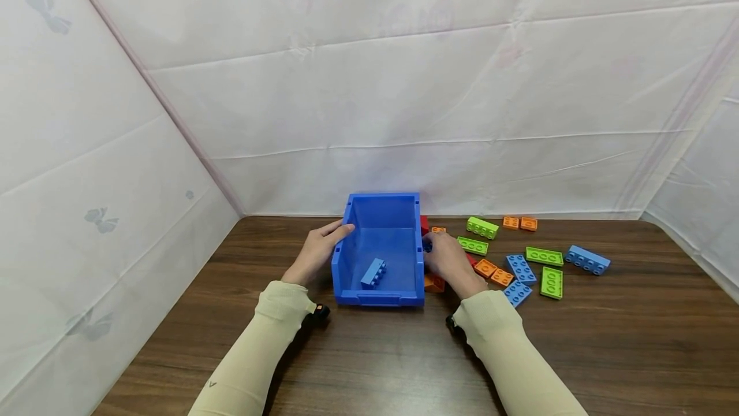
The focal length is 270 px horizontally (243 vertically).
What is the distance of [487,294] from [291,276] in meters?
0.300

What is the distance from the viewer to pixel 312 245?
1.559 ft

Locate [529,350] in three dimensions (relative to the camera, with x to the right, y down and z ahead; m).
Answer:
(0.193, 0.202, 0.347)

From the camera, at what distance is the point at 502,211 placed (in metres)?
0.647

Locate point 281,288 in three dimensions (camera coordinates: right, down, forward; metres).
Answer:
(-0.147, 0.138, 0.414)

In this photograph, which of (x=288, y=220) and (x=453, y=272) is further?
(x=288, y=220)

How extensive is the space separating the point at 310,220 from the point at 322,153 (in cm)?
19.7

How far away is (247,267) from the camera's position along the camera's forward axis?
23.54 inches

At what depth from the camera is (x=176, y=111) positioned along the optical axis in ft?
1.661

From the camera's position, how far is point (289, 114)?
0.516 metres

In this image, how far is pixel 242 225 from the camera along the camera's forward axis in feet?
2.340

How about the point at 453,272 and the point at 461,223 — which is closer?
the point at 453,272

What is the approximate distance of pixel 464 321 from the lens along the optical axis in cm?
39.5

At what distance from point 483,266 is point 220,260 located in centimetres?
57.6

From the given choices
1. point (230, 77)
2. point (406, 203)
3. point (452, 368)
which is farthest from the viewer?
point (406, 203)

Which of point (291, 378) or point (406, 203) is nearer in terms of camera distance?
point (291, 378)

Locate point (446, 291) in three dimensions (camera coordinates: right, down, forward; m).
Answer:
(0.128, 0.176, 0.509)

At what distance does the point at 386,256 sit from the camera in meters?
0.583

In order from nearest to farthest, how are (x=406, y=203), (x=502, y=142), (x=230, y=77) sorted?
(x=230, y=77) → (x=502, y=142) → (x=406, y=203)

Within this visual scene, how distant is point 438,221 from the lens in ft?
2.178

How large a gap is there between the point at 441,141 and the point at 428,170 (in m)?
0.075

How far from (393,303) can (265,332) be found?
0.199 meters

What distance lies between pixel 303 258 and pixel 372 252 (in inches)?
7.09
